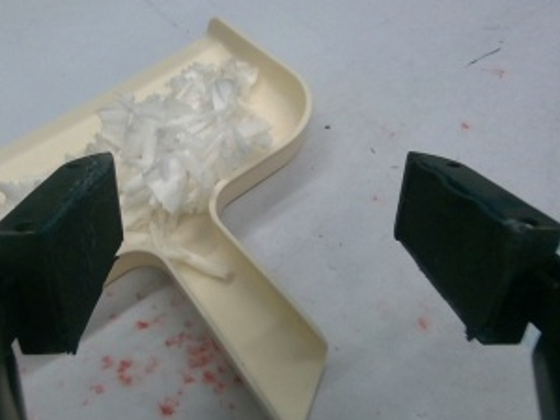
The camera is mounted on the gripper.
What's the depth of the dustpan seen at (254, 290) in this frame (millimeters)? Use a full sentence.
The dustpan seen at (254, 290) lies at roughly 154 millimeters from the camera.
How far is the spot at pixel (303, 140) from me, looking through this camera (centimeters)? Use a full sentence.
From the viewpoint of this photo, the spot at pixel (303, 140) is 19.3 centimeters away.
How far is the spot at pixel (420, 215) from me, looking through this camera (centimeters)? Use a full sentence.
The spot at pixel (420, 215) lies at roughly 10.2 centimeters from the camera.
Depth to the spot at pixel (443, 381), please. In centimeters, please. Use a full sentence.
The camera sees the spot at pixel (443, 381) at a depth of 13.9 centimeters.
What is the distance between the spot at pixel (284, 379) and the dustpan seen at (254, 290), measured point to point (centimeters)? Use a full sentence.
The dustpan seen at (254, 290) lies at a distance from the spot at pixel (284, 379) of about 3.3 centimeters.
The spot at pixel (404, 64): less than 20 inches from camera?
Yes.
